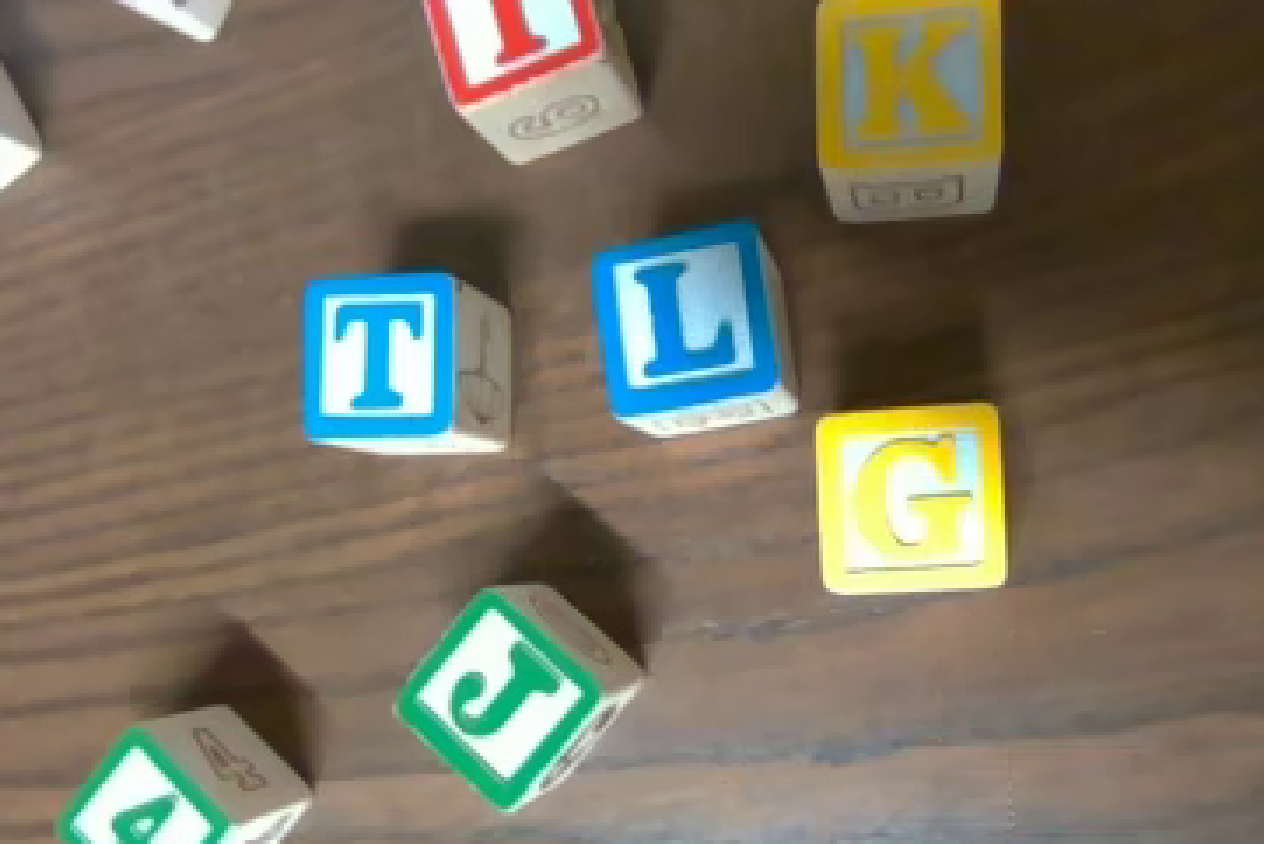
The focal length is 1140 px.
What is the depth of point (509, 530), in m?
0.234
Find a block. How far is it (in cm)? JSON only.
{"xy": [905, 36], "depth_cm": 18.6}
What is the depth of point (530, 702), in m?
0.202
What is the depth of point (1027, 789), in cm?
21.2
